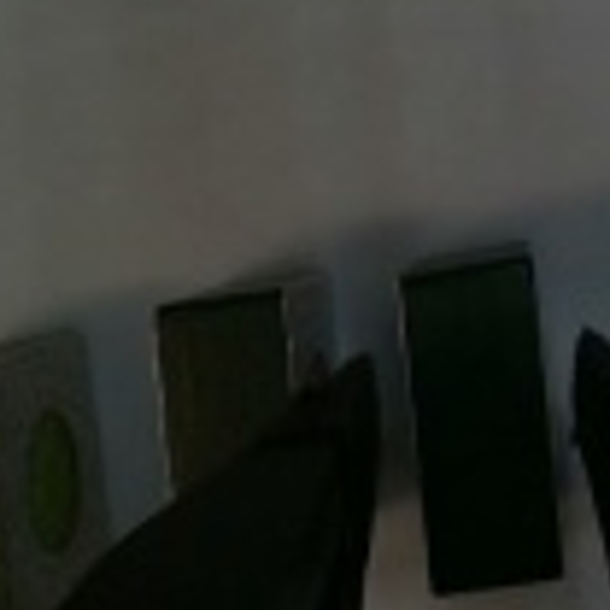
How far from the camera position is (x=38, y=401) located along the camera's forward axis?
16.5 centimetres

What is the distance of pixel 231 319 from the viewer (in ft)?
0.47

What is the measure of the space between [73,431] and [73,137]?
42mm

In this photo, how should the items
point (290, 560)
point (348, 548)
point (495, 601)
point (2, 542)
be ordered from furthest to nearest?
point (495, 601)
point (2, 542)
point (348, 548)
point (290, 560)

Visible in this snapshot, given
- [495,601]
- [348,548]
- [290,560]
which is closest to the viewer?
[290,560]

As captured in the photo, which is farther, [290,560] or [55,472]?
[55,472]

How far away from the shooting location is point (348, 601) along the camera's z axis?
4.86 inches

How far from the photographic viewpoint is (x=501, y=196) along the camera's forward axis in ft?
0.55

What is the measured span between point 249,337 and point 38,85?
0.07 meters

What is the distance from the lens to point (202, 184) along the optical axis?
17.9 cm

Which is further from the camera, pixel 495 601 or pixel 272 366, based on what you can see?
pixel 495 601

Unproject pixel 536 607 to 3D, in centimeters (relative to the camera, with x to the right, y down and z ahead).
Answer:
(4.4, 4.3, 17.0)

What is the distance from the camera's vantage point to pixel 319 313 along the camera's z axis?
6.46 inches

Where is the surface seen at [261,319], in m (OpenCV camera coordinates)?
(-0.006, 0.002, 0.143)

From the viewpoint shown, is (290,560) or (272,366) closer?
(290,560)

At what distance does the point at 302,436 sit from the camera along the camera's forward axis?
11.4 cm

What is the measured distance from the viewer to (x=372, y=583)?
176 mm

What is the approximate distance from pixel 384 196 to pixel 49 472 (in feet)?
0.23

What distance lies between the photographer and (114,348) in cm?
18.4

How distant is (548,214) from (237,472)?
0.08m

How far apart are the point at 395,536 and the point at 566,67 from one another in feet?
0.24

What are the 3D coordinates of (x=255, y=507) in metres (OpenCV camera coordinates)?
(-0.005, 0.016, 0.099)
